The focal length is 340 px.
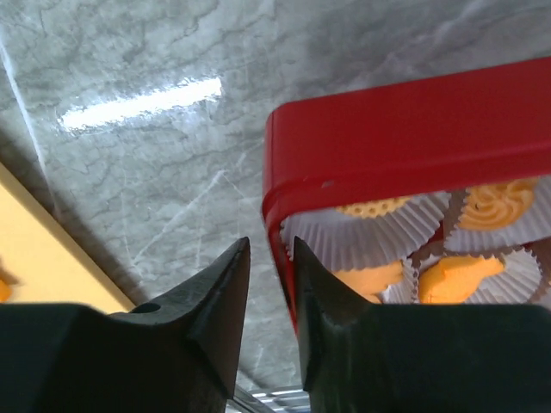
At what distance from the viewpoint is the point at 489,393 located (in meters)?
0.029

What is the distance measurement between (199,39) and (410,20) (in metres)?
0.077

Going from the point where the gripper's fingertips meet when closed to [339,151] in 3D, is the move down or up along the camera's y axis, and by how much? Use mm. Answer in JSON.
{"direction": "up", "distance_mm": 37}

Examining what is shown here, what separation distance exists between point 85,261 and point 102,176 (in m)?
0.057

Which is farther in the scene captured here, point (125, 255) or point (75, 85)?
point (125, 255)

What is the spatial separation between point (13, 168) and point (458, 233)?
8.98 inches

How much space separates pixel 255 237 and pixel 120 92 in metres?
0.099

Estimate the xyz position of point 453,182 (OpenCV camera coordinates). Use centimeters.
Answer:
(5.4, -0.7, 10.6)

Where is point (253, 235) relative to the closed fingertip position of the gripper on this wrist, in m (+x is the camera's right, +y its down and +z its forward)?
(-0.011, -0.001, 0.043)

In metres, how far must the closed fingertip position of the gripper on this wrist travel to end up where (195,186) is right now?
0.050

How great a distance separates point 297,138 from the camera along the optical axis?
0.423 feet

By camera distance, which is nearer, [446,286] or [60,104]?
[60,104]

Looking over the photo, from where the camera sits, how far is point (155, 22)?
119mm

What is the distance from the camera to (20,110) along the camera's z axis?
14.0 cm

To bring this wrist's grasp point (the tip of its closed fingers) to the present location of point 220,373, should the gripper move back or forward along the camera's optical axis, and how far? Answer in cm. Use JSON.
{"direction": "back", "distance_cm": 6.5}

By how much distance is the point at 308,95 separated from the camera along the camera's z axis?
138 mm

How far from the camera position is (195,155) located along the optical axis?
15.6 cm

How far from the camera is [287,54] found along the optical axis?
128mm

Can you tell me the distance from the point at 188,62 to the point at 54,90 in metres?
0.056

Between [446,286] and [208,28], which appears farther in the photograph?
[446,286]

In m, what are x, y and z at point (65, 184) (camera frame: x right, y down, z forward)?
(-0.107, -0.010, 0.165)

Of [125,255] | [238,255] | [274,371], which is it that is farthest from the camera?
[274,371]

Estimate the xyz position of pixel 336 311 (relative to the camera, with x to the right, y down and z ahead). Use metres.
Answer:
(0.012, 0.023, 0.073)

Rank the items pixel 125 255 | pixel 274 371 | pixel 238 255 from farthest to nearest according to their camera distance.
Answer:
pixel 274 371
pixel 125 255
pixel 238 255

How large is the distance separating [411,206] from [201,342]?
135mm

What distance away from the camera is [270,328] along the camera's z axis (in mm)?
260

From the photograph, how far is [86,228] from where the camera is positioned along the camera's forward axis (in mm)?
185
